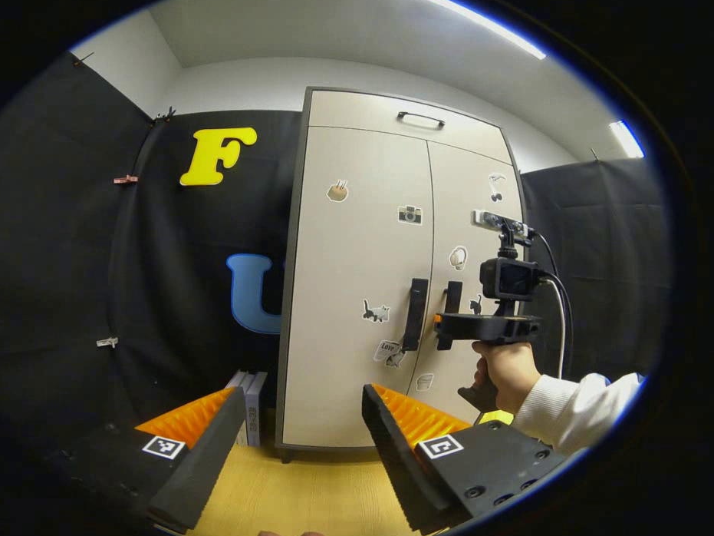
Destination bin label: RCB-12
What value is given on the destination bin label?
The destination bin label gives the value RCB-12.
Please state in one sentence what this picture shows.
The picture shows a pale two-door cabinet decorated with stickers, with gripper jaws in the foreground and a person's hand holding another gripper device on the right.
How much distance separates the camera from the beige shoe cabinet near <366, 378> (inches)? Digits only.
17.5
Is the bar handle near <420, 117> farther from the camera than the surface at <147, 288>?
No
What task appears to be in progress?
Someone appears to be using hand-held grippers to reach for the cabinet's door handles, probably to open or close the doors.
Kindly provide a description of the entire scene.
A pale cabinet with dark edges, two doors and a top drawer stands against a backdrop of black fabric, on which a yellow letter F and a blue letter U are displayed. Gripper jaws with orange inner surfaces and printed square markers occupy the lower foreground. On the right, a hand emerging from a white sleeve holds a similar device fitted with a camera.
Guess how far the dark upright handle near <415, 314> is from the lens. I need it in inches. Digits only.
16.5
